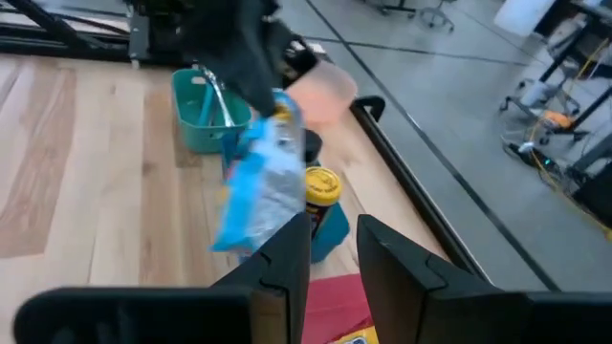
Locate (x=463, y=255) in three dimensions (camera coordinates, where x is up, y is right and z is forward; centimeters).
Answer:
(-11.5, 22.2, 44.0)

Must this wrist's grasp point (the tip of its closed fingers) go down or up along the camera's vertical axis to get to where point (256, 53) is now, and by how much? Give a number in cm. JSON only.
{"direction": "up", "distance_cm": 9.4}

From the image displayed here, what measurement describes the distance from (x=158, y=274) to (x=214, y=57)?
24.6 cm

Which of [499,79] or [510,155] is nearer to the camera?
[510,155]

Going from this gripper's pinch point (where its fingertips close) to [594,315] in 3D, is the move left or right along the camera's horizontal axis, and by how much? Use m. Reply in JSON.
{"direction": "right", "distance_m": 0.022}

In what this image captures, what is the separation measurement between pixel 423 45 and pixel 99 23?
165.41 inches

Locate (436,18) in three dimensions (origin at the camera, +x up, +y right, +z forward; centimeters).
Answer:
(256.7, 213.2, 508.5)

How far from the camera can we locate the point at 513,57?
15.095 ft

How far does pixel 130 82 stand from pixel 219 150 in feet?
0.77

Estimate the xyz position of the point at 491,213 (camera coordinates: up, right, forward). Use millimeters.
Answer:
(-251, 1188, 1985)

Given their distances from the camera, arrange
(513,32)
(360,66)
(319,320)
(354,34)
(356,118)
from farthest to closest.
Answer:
(513,32) > (354,34) > (360,66) > (356,118) > (319,320)

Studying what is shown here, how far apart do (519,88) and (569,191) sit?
5.808 feet

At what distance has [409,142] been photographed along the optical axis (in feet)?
7.67

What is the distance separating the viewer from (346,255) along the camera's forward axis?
41.1 centimetres

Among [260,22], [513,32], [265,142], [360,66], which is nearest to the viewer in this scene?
[265,142]

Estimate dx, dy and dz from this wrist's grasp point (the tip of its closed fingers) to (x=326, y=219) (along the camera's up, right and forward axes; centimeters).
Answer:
(-3.4, 1.2, 25.4)

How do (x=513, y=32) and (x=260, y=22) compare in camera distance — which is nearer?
(x=260, y=22)

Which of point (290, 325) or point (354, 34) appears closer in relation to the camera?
point (290, 325)

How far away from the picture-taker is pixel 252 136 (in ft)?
0.62

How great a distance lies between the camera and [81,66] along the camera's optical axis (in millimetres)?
549

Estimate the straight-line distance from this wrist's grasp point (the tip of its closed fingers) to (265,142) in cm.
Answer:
8.9

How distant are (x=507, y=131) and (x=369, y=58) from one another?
5.012 feet

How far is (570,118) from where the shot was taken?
2847 millimetres

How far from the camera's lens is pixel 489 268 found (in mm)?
1626

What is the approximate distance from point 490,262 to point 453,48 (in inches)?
142.95

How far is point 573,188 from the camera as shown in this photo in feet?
7.89

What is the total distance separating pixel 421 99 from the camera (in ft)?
9.62
